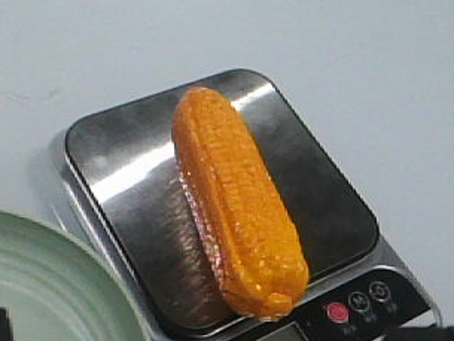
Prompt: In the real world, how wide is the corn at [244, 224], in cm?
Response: 4.3 cm

